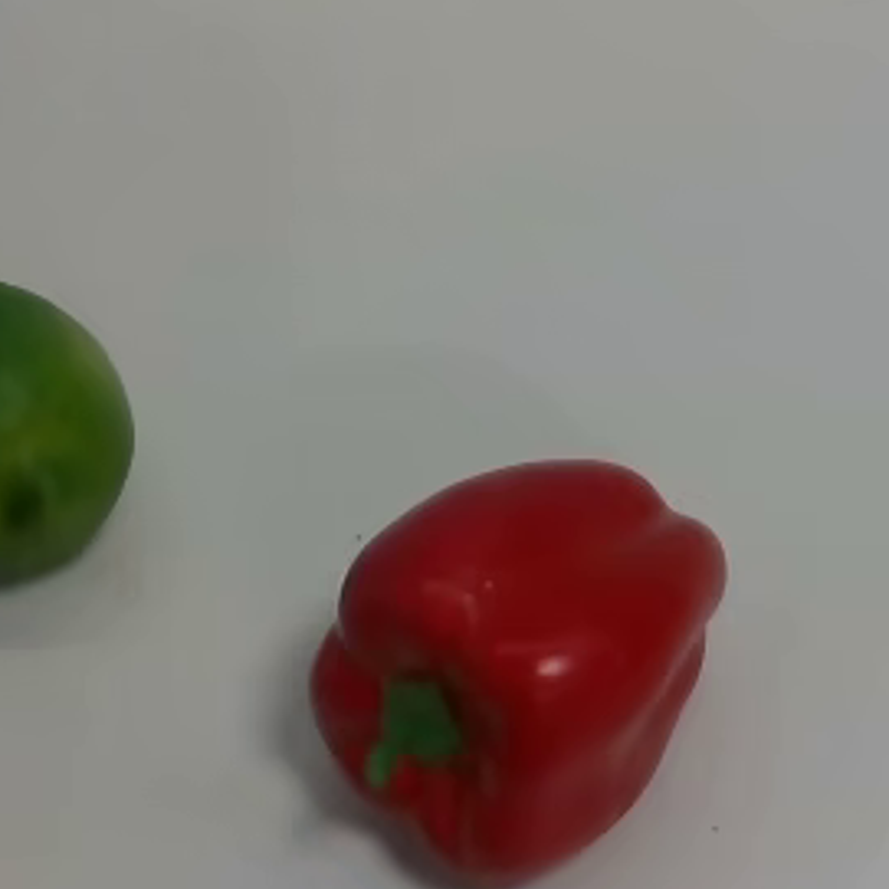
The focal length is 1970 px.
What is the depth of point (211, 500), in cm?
47.9
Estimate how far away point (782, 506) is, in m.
0.481
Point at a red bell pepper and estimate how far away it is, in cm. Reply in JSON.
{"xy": [503, 674], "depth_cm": 37.1}
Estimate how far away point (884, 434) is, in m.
0.498
